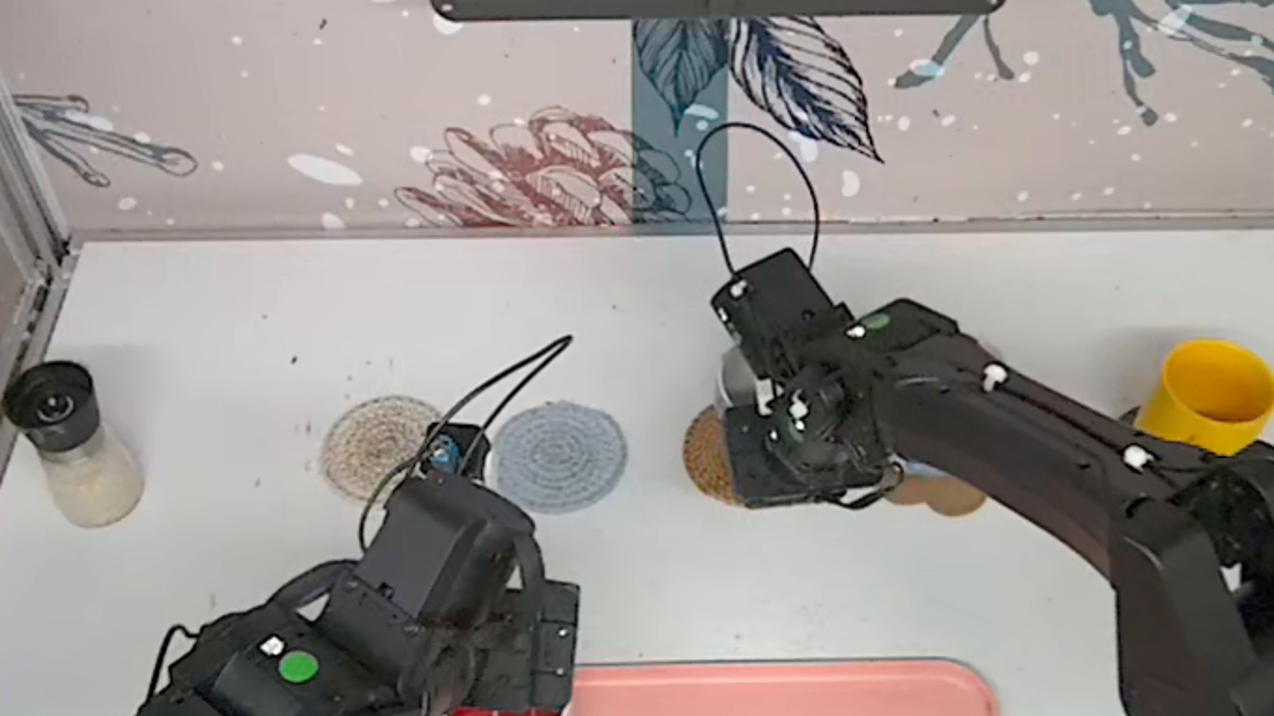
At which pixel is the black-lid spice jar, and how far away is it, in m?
(53, 406), 0.974 m
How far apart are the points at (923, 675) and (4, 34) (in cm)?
87.9
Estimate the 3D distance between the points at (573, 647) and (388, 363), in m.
0.47
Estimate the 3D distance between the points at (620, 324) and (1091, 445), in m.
0.59
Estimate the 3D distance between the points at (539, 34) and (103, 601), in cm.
56.2
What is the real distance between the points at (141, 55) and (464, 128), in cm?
27.3
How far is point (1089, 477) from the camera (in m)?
0.61
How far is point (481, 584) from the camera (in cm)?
61.3
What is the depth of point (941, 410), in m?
0.69
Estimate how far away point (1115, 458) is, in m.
0.61
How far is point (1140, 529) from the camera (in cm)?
57.4
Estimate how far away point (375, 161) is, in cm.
122.0
